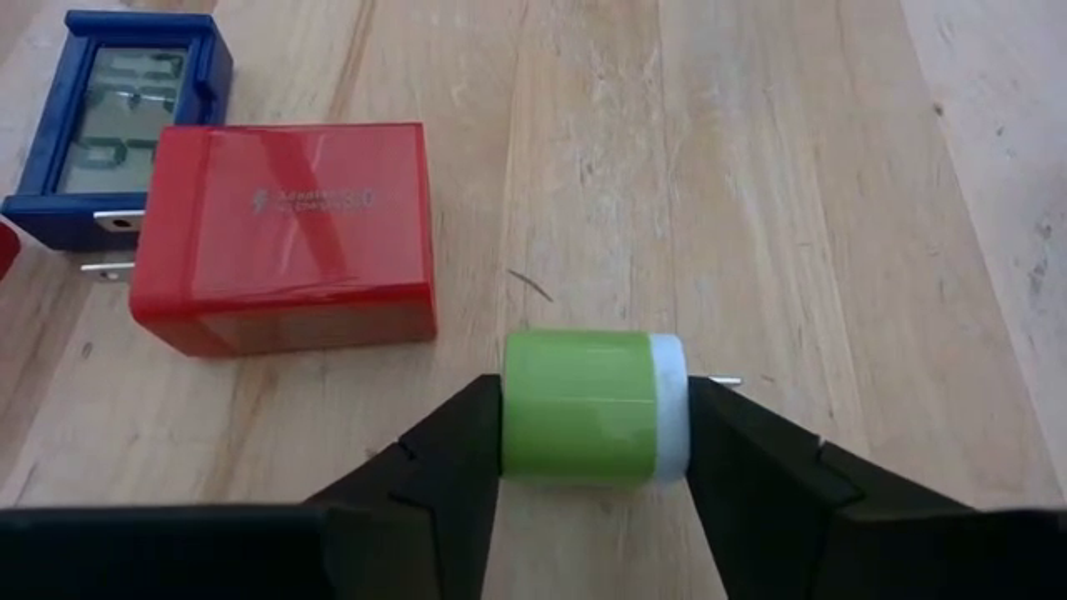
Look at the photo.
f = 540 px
With x increasing toward the image's left edge, which of the red charger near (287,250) or the green roll has the smaller x? Format: JSON -> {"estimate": "the green roll"}
If a detector's box slid from the red charger onto the green roll by mistake, did it slide left or right? Format: JSON -> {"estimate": "right"}
